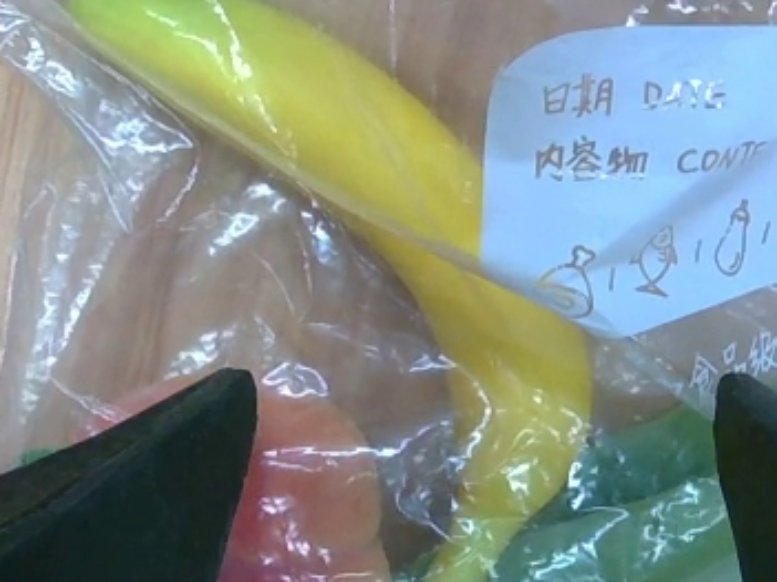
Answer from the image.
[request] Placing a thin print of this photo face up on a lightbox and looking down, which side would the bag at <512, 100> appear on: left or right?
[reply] right
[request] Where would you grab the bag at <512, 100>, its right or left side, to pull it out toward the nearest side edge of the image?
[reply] right
